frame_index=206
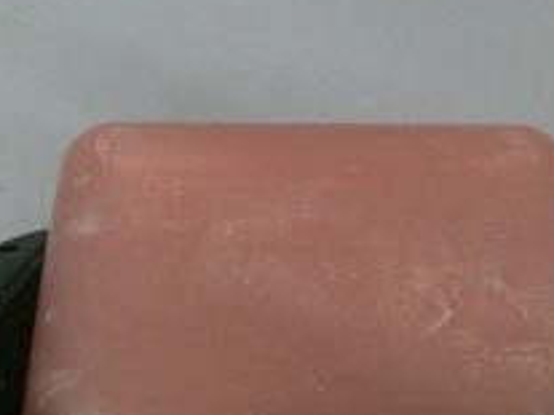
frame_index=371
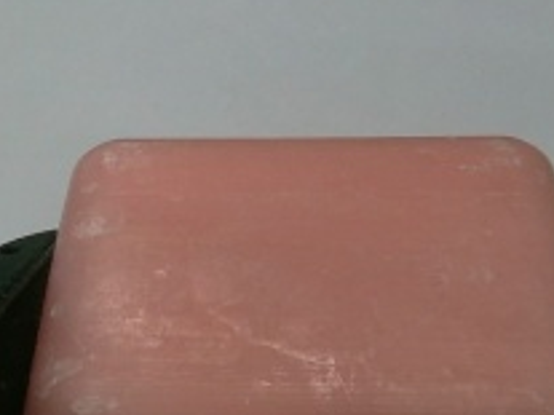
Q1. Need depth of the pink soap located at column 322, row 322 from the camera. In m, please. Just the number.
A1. 0.068

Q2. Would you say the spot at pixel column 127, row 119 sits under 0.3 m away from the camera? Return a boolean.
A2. True

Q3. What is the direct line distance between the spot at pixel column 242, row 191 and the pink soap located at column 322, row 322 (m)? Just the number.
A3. 0.021

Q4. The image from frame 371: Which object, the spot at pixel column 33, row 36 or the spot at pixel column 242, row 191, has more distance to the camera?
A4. spot at pixel column 33, row 36

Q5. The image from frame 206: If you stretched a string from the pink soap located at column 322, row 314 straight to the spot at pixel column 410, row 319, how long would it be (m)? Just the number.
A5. 0.010

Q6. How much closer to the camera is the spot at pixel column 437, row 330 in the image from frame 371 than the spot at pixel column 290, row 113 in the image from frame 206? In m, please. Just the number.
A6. 0.055

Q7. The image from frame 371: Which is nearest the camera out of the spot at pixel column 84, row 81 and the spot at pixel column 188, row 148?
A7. spot at pixel column 188, row 148

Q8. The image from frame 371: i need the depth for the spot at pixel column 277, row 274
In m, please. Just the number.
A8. 0.072

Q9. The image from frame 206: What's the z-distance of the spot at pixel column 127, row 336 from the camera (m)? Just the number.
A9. 0.067

